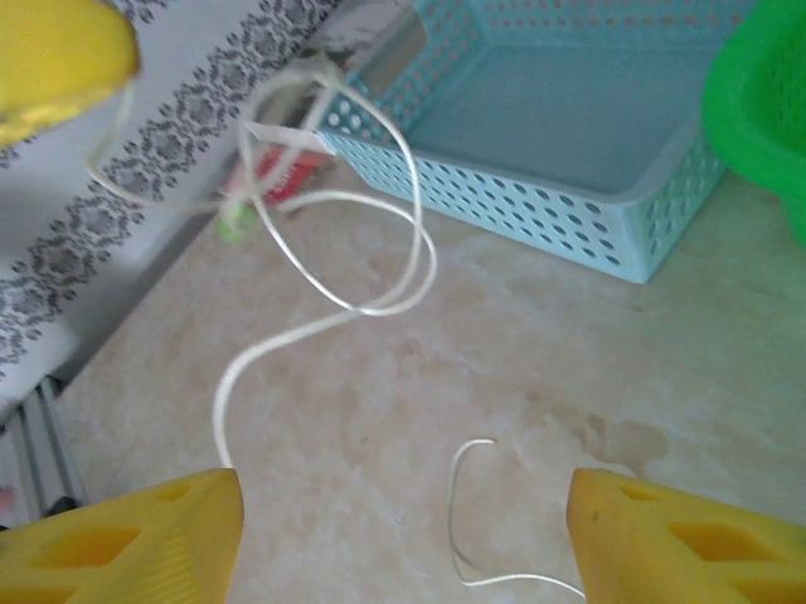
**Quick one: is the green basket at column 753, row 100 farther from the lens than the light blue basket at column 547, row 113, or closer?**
Closer

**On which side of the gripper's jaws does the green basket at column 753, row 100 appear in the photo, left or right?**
Right

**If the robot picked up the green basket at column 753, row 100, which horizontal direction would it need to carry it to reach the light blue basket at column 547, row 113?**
Left

